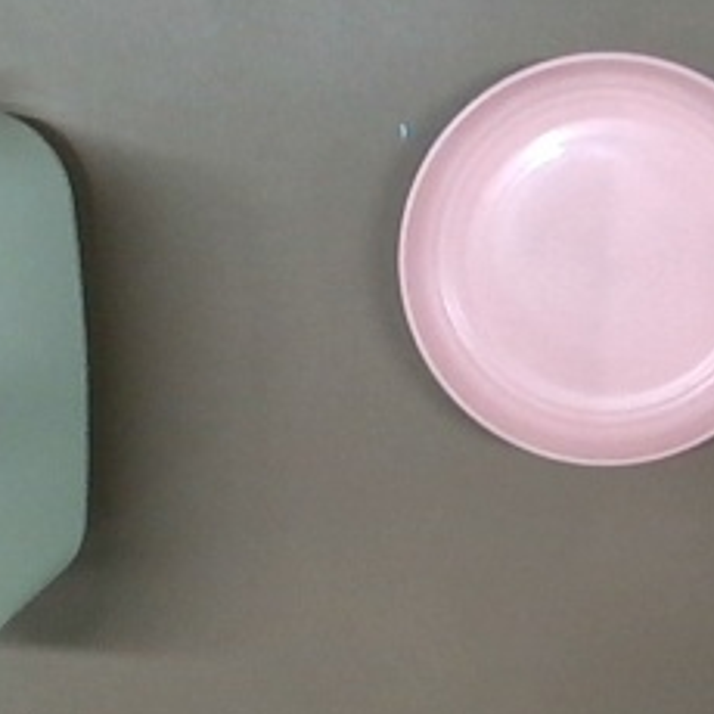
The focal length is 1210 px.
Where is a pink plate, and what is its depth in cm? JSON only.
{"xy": [606, 256], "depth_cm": 59.8}
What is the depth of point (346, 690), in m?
0.656
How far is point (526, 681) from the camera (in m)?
0.649
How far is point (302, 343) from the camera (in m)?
0.618
